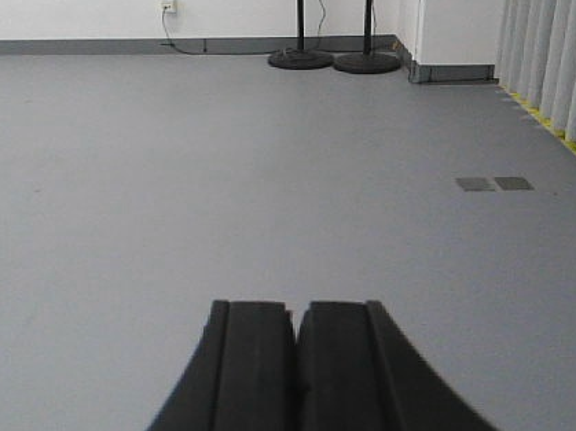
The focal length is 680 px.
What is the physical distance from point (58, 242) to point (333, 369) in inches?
81.29

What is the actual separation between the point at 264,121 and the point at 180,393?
9.663 ft

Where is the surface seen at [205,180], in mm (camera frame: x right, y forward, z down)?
(-295, 2452, -127)

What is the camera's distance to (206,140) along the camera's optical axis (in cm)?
280.4

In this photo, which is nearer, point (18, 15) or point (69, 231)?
point (69, 231)

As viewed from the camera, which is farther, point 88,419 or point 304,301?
point 304,301

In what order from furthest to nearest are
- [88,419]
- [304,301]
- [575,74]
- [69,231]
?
1. [575,74]
2. [69,231]
3. [304,301]
4. [88,419]

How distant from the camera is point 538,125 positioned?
2896mm

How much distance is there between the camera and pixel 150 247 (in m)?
2.025

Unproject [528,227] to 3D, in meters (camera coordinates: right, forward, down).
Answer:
(0.736, 2.100, 0.034)

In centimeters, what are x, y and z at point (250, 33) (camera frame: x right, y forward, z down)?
(-22.5, 410.8, -111.3)

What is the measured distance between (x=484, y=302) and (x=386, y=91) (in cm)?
184.9

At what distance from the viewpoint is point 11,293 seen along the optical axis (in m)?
1.823

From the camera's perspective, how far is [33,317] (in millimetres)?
1722

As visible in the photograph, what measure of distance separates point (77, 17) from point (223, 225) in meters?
2.529

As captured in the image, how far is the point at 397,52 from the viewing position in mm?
3972

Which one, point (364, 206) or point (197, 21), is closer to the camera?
point (364, 206)

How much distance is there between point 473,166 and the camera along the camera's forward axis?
2527 mm

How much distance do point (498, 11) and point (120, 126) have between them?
74.74 inches

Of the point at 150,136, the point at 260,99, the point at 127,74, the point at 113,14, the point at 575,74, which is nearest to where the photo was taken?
the point at 575,74

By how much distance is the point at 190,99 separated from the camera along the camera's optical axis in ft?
10.919

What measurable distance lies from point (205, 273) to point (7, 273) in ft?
1.771

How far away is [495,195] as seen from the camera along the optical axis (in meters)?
2.299
